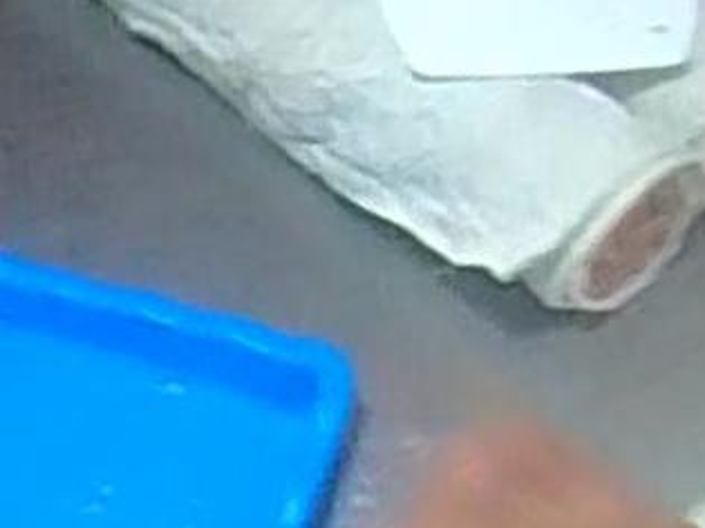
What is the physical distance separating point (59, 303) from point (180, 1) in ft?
0.56

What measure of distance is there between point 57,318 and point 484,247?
0.20 meters

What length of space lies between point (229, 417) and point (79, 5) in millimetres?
283

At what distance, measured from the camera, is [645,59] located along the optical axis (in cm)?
68.7

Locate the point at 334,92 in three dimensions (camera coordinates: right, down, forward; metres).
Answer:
(-0.008, -0.078, 0.728)

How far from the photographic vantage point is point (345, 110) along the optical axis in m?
0.73

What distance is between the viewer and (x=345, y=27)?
2.420 ft

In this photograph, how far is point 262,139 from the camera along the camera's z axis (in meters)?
0.75

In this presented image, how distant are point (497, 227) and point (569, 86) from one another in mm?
74

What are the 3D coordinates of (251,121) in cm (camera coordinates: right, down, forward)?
(-4.8, -6.7, 75.8)

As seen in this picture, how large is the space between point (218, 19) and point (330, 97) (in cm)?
8.1

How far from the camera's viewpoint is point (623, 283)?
27.48 inches

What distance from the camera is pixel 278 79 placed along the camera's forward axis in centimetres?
74.9

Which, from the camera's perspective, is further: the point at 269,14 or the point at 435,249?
the point at 269,14

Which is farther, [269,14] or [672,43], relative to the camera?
[269,14]

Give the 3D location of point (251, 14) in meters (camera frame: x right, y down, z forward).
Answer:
(-0.049, -0.120, 0.770)

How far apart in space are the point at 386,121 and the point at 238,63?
0.09m

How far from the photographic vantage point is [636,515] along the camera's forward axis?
39.9cm

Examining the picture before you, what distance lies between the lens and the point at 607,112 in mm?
675

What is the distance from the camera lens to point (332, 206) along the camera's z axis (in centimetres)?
73.9
